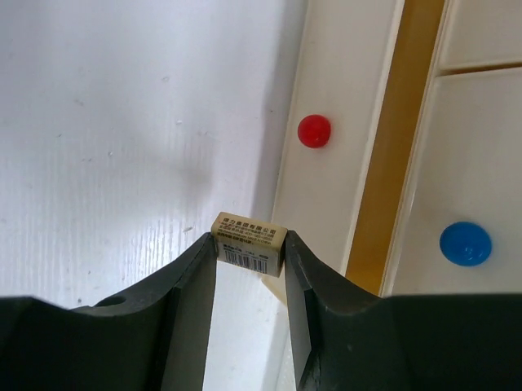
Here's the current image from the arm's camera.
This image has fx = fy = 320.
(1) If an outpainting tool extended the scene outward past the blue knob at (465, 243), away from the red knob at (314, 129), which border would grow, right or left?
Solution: right
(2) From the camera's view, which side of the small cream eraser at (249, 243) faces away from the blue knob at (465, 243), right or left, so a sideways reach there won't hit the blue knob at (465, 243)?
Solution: left
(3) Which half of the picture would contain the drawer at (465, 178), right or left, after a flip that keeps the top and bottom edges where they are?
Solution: left
